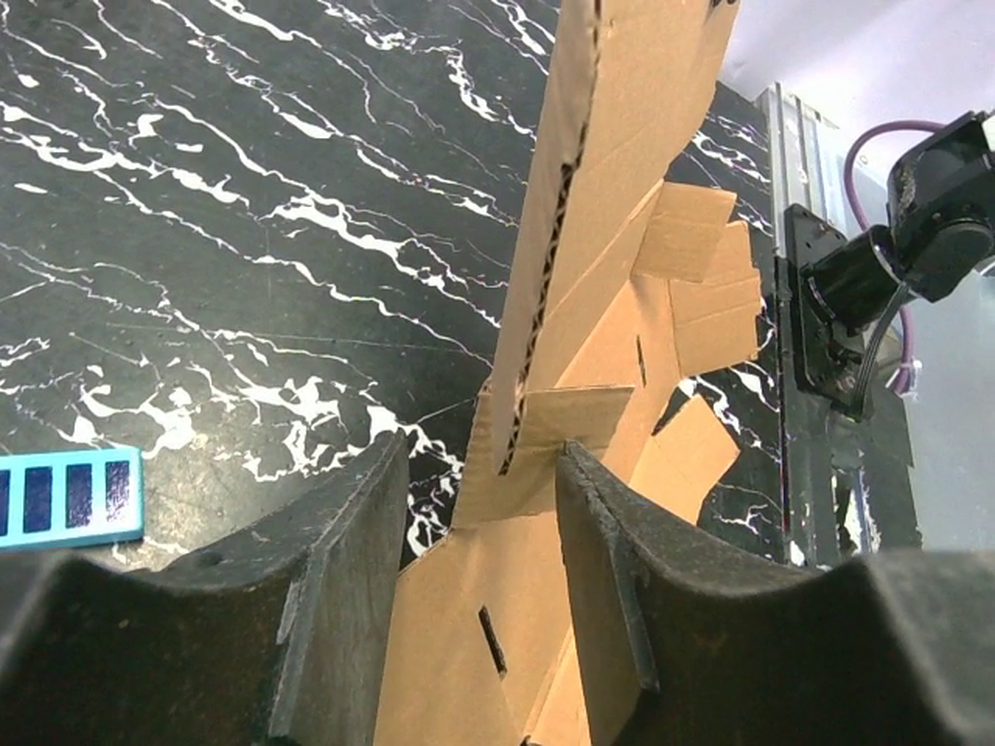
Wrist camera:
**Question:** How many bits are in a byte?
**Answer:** Eight

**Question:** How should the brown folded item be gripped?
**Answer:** Hold it gently by a flat panel so the thin cardboard doesn't crush or bend.

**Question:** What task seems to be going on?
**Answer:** Folding or assembling a cardboard box

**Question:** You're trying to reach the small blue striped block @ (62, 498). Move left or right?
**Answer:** Left.

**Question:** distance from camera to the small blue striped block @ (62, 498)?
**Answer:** 192 mm.

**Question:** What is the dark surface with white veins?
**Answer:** A marble-patterned tabletop

